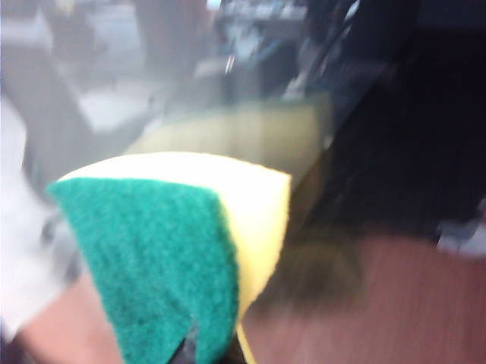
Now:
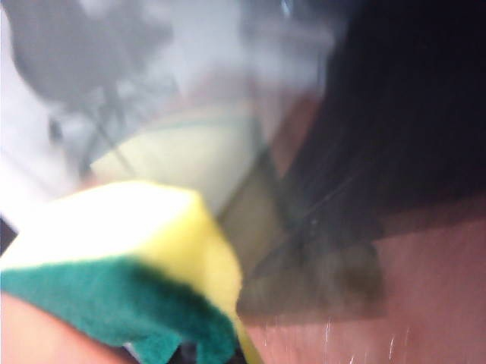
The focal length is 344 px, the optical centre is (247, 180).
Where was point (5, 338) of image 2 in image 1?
out of view
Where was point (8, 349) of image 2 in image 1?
out of view
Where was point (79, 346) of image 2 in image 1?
out of view
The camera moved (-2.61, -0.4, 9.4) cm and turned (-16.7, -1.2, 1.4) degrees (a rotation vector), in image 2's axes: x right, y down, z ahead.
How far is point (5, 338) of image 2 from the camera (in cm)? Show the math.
In image 1: out of view, so can't triangulate
Depth ≈ 38.7 cm
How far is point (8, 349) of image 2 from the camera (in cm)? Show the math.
In image 1: out of view, so can't triangulate
Depth ≈ 37.8 cm
